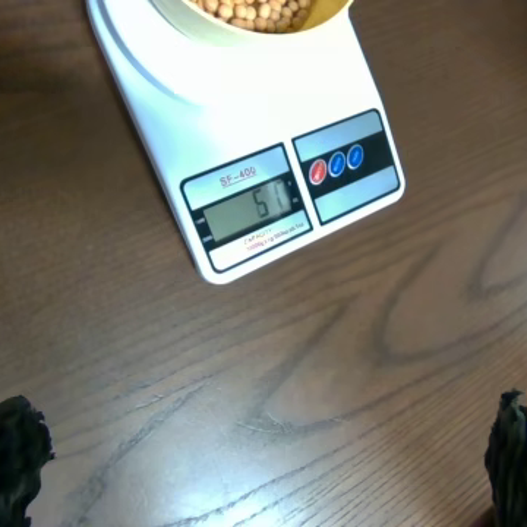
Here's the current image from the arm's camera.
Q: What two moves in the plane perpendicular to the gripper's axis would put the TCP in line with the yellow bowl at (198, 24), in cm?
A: In the end effector's frame, pointing the fingers straight at the yellow bowl at (198, 24) calls for a shift of 3.2 cm to the left and 7.5 cm up.
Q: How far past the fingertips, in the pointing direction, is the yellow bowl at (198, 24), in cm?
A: The gripper's remaining advance to be level with the yellow bowl at (198, 24) is 16.4 cm.
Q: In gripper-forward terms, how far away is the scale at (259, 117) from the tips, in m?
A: The scale at (259, 117) lies ahead of the gripper tips, along the gripper axis, by 0.210 m.
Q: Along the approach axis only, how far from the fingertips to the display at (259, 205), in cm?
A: To be level with the display at (259, 205), the gripper must still advance 19.1 cm.
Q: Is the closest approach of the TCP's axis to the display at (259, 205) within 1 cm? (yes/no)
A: no
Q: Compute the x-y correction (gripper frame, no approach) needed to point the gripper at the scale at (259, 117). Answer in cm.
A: The alignment correction needed for the scale at (259, 117) in the tool frame is 0.7 cm to the left and 2.8 cm up.
